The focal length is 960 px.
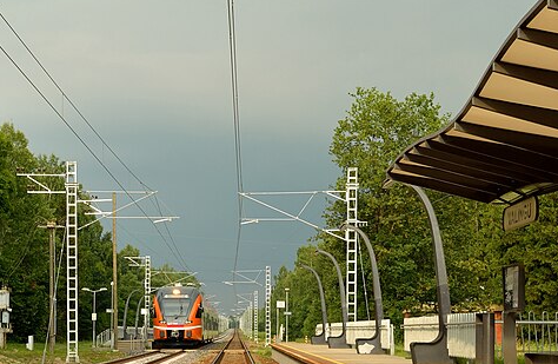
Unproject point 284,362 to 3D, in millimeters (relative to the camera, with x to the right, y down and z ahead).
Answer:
(232, 7772, 41166)

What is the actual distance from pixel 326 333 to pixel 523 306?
3572 cm

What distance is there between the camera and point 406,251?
215ft

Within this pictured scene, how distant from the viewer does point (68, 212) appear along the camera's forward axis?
133 feet

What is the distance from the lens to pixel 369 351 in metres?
34.5

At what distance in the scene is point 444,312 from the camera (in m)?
23.4

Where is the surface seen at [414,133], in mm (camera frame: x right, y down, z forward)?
(9439, -3308, 67167)

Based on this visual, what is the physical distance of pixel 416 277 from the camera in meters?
66.1

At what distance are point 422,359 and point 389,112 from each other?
4599 cm

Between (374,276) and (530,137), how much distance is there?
23.6 m

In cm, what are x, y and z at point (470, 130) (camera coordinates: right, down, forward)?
(251, -67, 1270)

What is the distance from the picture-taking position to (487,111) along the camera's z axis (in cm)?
1164

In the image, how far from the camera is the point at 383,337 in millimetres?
34669

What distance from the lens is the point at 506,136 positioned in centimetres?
1241

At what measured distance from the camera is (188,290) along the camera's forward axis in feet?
191
